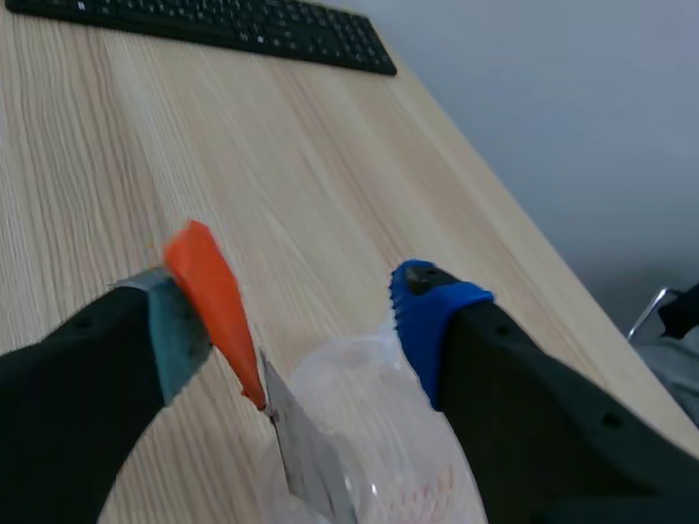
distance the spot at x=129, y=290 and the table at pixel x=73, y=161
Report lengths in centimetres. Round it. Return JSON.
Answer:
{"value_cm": 25}
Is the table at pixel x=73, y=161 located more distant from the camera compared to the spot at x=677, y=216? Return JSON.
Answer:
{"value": false}
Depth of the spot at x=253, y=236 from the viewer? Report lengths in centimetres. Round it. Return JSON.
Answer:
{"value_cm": 34}
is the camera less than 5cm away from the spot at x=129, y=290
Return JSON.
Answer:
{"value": false}
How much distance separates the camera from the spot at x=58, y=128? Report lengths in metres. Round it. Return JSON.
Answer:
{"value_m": 0.32}
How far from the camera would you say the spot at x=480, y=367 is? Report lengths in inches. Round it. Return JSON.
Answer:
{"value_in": 4}
